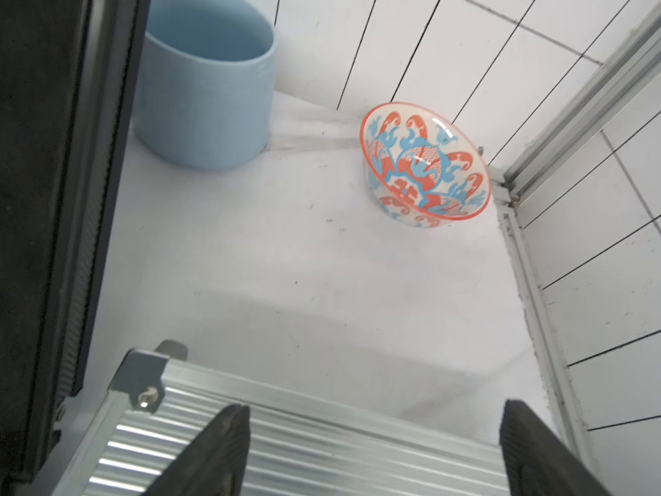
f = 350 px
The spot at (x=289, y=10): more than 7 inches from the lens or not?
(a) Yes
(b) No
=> a
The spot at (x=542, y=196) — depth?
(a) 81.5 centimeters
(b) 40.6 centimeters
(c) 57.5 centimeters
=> b
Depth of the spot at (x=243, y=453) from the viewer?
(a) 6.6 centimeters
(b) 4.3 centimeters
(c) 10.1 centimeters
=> c
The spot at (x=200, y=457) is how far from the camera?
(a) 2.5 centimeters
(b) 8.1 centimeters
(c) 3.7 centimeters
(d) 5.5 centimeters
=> b
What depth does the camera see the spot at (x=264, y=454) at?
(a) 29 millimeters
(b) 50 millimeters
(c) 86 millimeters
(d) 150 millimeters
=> d
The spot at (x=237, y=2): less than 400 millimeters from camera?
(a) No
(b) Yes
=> b
